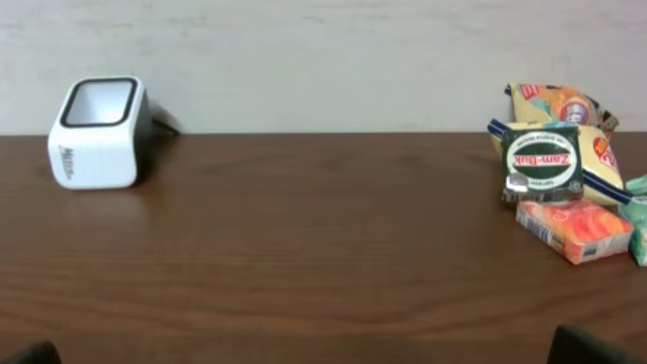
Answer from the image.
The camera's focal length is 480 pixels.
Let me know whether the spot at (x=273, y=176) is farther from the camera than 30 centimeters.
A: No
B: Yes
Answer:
B: Yes
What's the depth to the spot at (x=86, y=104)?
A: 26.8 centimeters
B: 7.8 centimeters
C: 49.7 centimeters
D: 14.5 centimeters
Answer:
C: 49.7 centimeters
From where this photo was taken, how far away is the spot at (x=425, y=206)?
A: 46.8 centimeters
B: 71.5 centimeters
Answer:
A: 46.8 centimeters
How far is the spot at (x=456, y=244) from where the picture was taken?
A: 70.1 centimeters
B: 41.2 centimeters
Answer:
B: 41.2 centimeters
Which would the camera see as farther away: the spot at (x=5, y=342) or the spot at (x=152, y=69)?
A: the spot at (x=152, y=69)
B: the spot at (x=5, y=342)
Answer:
A: the spot at (x=152, y=69)
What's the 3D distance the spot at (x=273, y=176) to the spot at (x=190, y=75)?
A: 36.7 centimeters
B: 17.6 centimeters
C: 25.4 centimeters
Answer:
B: 17.6 centimeters
